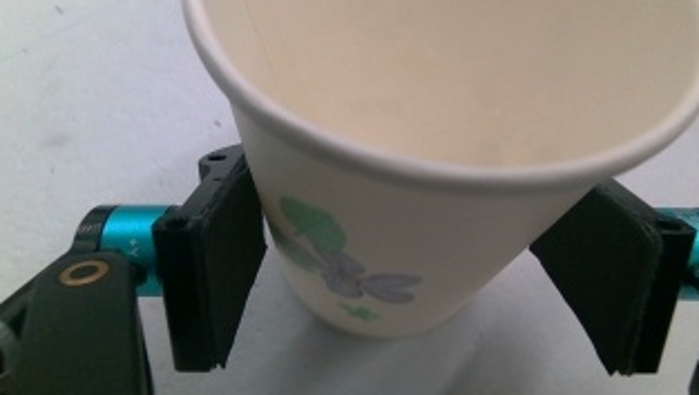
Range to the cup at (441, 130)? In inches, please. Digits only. 4
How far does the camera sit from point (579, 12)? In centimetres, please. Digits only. 7
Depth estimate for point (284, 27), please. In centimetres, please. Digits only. 8
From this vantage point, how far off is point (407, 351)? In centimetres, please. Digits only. 12
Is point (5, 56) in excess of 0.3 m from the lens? No.
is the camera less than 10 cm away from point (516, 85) Yes.
